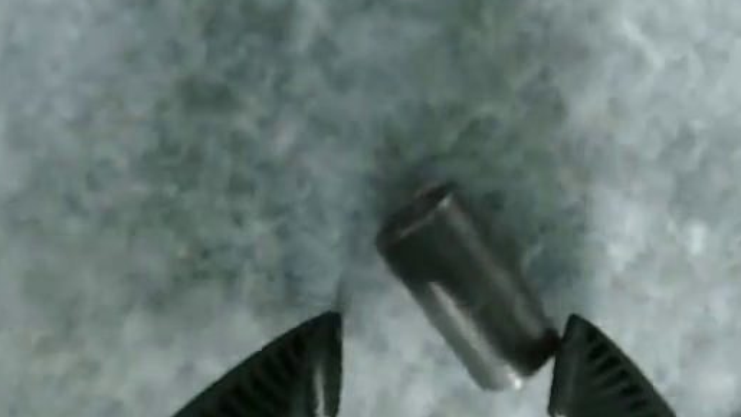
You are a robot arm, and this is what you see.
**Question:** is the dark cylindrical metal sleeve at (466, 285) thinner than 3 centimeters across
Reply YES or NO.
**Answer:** YES

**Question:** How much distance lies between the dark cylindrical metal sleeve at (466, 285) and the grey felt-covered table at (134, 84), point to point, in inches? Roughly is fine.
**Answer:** Around 3 inches

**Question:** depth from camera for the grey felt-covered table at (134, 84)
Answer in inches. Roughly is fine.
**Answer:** Around 5 inches

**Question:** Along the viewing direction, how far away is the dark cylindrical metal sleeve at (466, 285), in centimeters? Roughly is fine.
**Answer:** Around 11 centimeters

